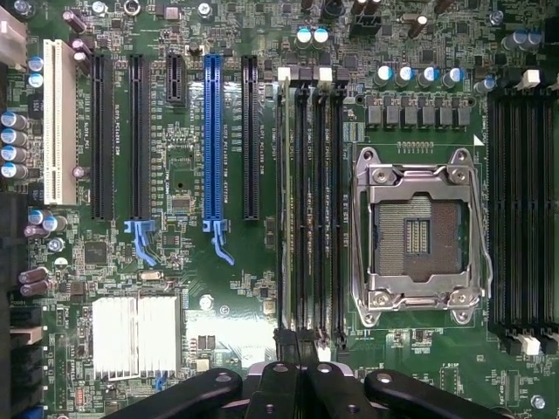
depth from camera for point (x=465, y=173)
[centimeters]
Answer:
19.9 cm
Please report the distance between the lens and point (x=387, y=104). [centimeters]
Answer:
20.0 cm
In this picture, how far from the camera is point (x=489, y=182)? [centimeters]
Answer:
20.3 cm
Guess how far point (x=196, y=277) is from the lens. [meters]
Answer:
0.196 m
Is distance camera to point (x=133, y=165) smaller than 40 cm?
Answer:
Yes
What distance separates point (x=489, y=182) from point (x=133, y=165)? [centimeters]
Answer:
20.7 cm
